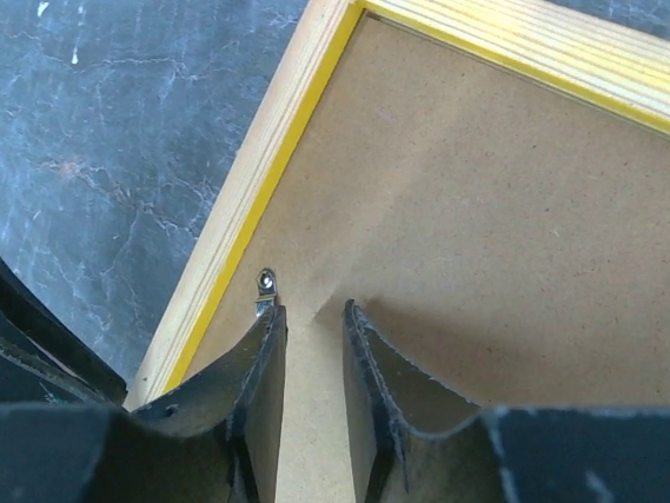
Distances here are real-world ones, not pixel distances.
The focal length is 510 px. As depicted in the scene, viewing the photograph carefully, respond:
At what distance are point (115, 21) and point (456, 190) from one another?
0.623 feet

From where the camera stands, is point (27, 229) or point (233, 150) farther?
point (27, 229)

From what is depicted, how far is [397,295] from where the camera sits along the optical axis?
0.498ft

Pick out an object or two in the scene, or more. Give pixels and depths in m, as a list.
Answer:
- board (552, 235): 0.134 m
- small metal clip (265, 285): 0.176 m

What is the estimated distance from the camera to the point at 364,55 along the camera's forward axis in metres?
0.16

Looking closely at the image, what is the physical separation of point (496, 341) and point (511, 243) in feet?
0.09

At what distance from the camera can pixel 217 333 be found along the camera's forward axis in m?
0.19

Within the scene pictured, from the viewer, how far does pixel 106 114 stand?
239 mm

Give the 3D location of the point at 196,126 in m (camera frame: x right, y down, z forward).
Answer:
(-0.057, -0.051, 0.207)

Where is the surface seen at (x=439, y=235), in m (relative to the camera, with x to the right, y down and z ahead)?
(0.030, -0.005, 0.146)

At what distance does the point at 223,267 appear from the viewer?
0.18 m

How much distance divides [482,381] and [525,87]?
0.08 meters

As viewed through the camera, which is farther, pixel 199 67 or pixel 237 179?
pixel 199 67

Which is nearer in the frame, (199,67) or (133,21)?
(199,67)

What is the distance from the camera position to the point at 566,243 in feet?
0.43

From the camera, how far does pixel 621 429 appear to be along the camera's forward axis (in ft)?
0.11

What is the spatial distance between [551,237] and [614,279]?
1.8 centimetres

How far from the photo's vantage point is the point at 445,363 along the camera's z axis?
0.14m
